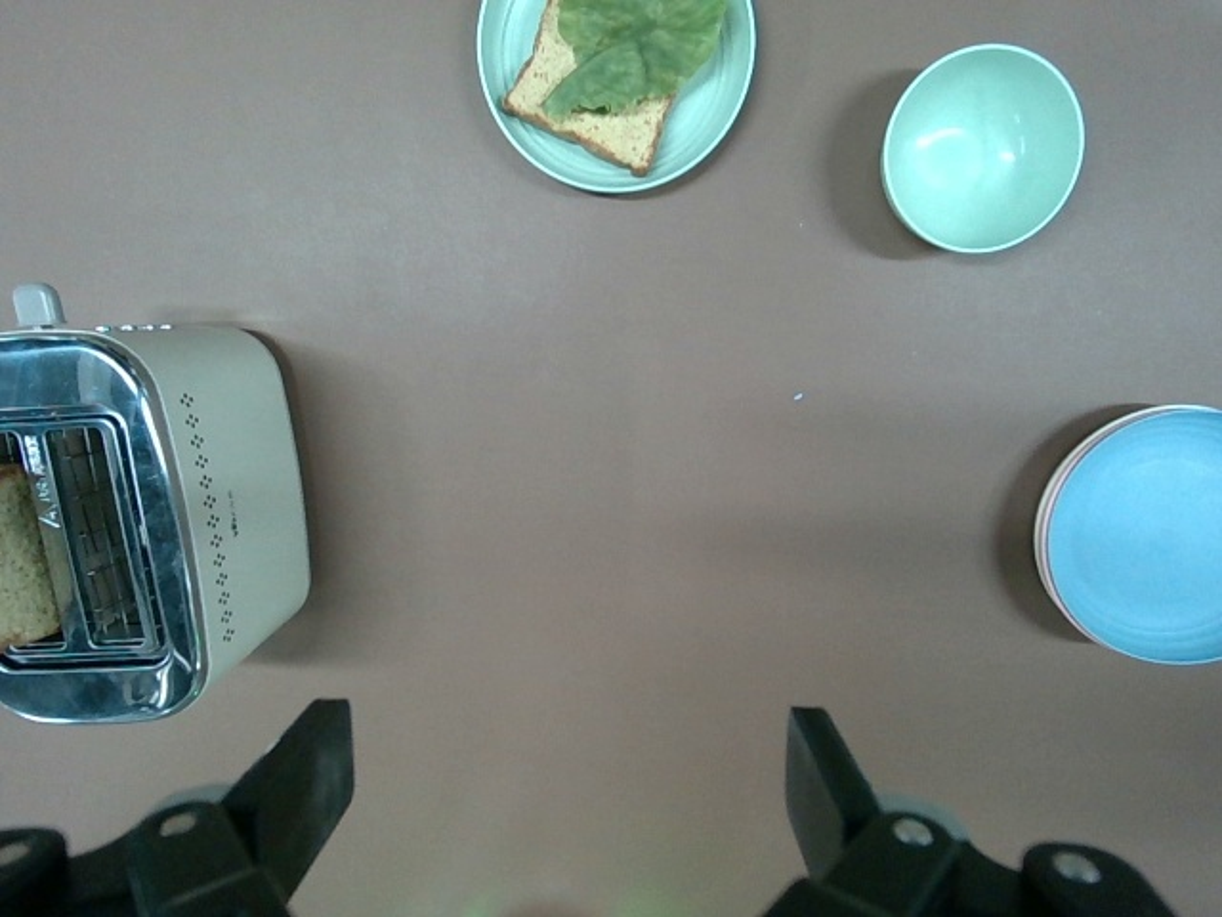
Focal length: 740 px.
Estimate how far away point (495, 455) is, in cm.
60.9
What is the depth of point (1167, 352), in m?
0.571
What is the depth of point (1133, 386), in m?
0.577
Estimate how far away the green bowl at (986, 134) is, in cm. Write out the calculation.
Real size ~ 13.5 cm
Edge pixels: (983, 44), (983, 251)
Apparent size = 251 - 44 = 207 px
Depth = focal length * real size / apparent size = 740 * 13.5 / 207 = 48.3 cm
